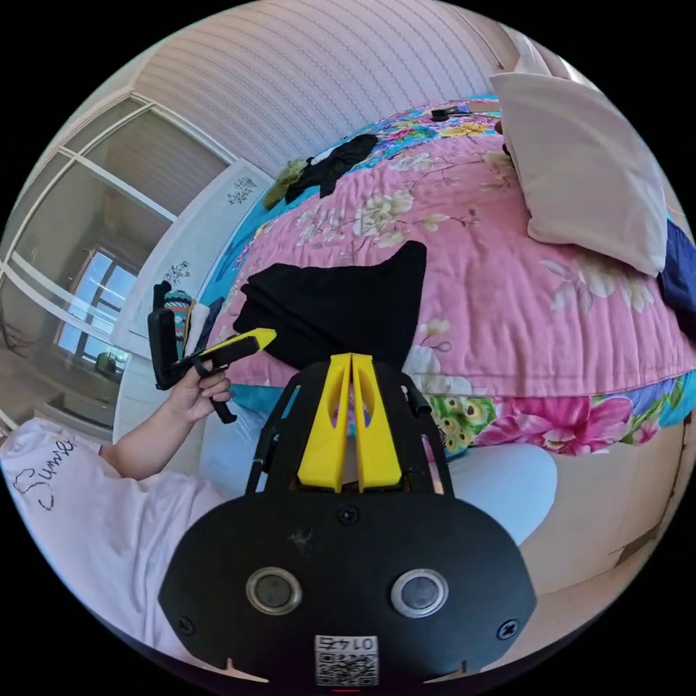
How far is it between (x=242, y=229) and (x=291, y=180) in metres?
0.553

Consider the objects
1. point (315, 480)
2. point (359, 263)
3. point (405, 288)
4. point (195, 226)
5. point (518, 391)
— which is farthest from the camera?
point (195, 226)

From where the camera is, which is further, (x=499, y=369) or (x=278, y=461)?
(x=499, y=369)

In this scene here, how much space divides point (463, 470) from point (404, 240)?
1.353ft

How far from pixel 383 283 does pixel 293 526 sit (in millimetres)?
358

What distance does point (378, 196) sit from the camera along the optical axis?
1.537 feet

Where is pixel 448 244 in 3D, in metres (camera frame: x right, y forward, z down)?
(0.172, 0.296, -0.192)

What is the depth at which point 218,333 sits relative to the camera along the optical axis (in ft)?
2.392

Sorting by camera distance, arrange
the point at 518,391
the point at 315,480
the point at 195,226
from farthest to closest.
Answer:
the point at 195,226, the point at 518,391, the point at 315,480

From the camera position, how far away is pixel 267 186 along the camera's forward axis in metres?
1.471

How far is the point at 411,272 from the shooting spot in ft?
1.027

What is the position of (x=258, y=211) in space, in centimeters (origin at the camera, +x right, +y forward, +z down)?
(-70.8, 126.6, -113.2)

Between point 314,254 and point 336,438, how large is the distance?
0.570 meters

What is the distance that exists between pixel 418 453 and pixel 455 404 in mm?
219

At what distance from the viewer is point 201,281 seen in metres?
1.173

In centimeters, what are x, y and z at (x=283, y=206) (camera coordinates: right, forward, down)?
(-37.6, 95.7, -86.0)

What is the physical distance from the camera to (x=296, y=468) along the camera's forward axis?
0.198 feet

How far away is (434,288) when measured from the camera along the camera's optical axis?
0.291 metres

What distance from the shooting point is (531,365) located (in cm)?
18.6

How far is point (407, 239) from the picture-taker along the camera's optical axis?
0.355m

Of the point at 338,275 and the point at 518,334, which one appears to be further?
the point at 338,275

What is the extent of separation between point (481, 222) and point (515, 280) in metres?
0.144
